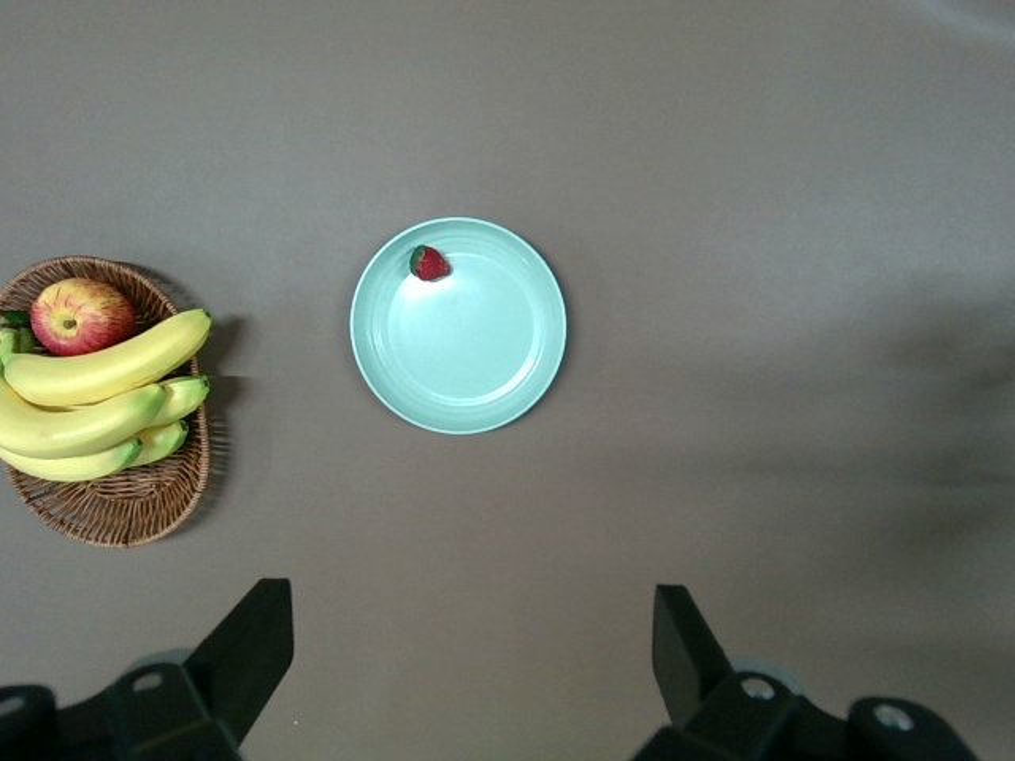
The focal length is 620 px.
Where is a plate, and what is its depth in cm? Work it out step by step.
Pixel: (460, 352)
Opposite edges: (458, 217), (458, 433)
Apparent size = 433 − 217 = 216 px
Physical size ≈ 19.8 cm
Distance = focal length × physical size / apparent size = 620 × 19.8 / 216 = 56.8 cm
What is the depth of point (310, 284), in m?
0.584
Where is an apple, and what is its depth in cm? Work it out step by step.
Pixel: (80, 316)
Opposite edges: (68, 277), (93, 351)
Apparent size = √((93 − 68)² + (351 − 277)²) = 78 px
Physical size ≈ 6.6 cm
Distance = focal length × physical size / apparent size = 620 × 6.6 / 78 = 52.5 cm
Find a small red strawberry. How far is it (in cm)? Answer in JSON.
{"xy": [428, 265], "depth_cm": 54.9}
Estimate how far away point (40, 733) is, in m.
0.095
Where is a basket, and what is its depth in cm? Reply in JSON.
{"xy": [129, 508], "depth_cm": 61.0}
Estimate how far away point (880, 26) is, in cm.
53.8
